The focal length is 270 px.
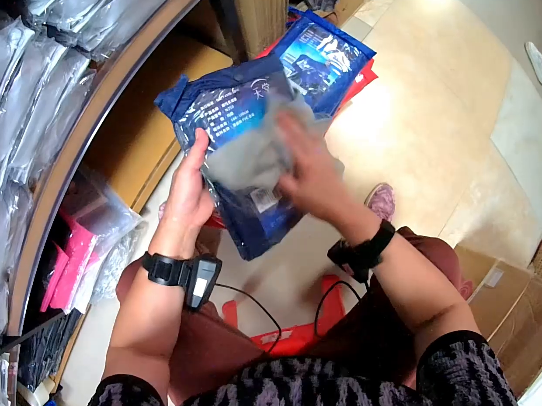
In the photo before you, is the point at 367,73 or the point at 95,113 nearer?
the point at 95,113

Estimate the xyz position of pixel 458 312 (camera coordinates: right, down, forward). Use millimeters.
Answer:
(243, 128, 258)

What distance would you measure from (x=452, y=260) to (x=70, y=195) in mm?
958

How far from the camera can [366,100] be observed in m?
0.91

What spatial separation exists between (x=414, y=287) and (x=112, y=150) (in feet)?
2.70

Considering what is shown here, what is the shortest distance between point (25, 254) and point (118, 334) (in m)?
0.28

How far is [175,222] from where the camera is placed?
0.32 m

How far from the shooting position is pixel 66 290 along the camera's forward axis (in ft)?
1.82

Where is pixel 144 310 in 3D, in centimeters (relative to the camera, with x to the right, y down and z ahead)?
(-15.7, 13.4, 29.0)

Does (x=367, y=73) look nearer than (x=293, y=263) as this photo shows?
Yes

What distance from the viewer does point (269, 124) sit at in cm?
33.3

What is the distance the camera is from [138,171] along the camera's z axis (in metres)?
0.73

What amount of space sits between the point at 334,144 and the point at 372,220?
0.60 meters

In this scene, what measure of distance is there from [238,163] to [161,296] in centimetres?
19.1

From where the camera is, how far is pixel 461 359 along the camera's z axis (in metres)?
0.18

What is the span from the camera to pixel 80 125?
0.33 metres

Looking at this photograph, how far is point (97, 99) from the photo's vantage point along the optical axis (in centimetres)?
32.4

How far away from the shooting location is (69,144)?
1.070 feet

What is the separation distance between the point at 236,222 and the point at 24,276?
0.46m

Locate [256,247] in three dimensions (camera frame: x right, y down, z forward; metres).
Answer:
(-0.020, 0.063, 0.381)
